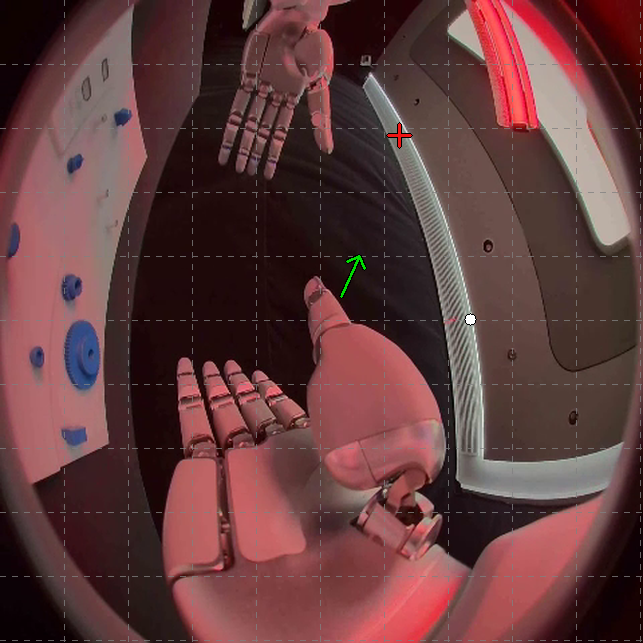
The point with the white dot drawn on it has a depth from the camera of one thousand fifty-six millimetres.
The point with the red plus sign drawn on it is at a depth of one thousand four hundred twenty-nine millimetres.
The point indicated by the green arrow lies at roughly eight hundred sixty-five millimetres from the camera.
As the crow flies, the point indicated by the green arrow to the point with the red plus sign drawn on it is one thousand six hundred sixteen millimetres.
